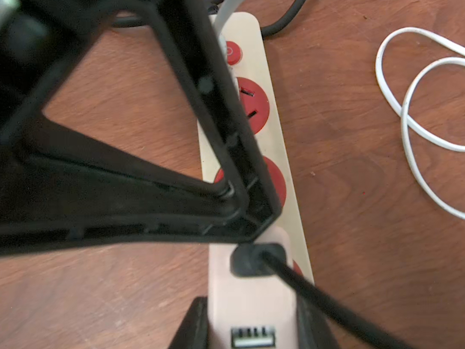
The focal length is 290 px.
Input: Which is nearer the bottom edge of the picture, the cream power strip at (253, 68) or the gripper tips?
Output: the gripper tips
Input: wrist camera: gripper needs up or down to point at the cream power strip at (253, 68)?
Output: up
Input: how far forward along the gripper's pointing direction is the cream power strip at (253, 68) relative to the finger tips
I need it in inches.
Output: 4.0 in
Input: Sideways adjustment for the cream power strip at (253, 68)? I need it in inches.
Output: 0.1 in left
